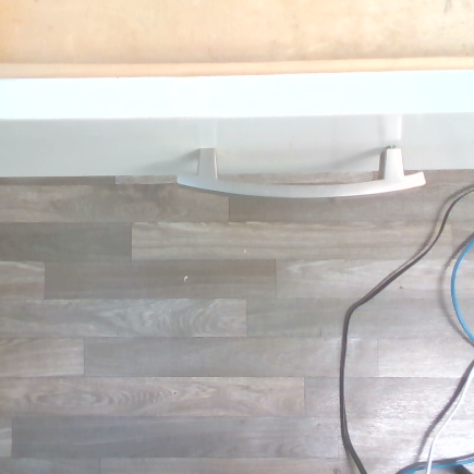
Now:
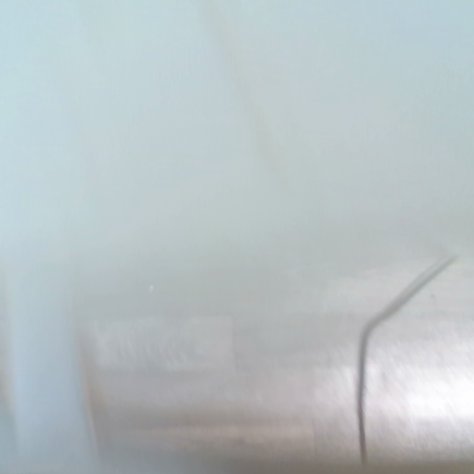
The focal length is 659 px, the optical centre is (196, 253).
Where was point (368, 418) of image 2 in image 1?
[348, 376]
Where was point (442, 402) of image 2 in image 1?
[406, 367]
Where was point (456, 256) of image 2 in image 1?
[417, 255]
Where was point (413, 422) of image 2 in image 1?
[384, 382]
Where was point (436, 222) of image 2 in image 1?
[402, 229]
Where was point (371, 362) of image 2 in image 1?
[351, 335]
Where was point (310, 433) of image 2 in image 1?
[303, 388]
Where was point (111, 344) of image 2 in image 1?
[152, 316]
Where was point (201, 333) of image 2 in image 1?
[221, 309]
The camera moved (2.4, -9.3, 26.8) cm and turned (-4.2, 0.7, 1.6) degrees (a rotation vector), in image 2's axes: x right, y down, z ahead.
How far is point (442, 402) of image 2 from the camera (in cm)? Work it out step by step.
In image 1: (406, 367)
Lens distortion: small
Without the rotation = (406, 367) rotated by (4.2, -0.7, -1.6) degrees = (398, 312)
Disparity in y = 312 - 402 = -90 px
Pixels from centre = 312 - 253 = 59 px
Depth = (focal length · move down - pixels from centre · move ahead) / disparity = (659 · (-9.3) - 59 · 26.8) / (-90) = (-6128.7 - 1581.2) / (-90) = -7709.9 / (-90) = 85.7 cm
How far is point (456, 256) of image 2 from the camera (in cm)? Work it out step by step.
In image 1: (417, 255)
Lens distortion: small
Without the rotation = (417, 255) rotated by (4.2, -0.7, -1.6) degrees = (408, 201)
Disparity in y = 201 - 256 = -55 px
Pixels from centre = 201 - 253 = -52 px
Depth = (focal length · move down - pixels from centre · move ahead) / disparity = (659 · (-9.3) - (-52) · 26.8) / (-55) = (-6128.7 - (-1393.6)) / (-55) = -4735.1 / (-55) = 86.1 cm
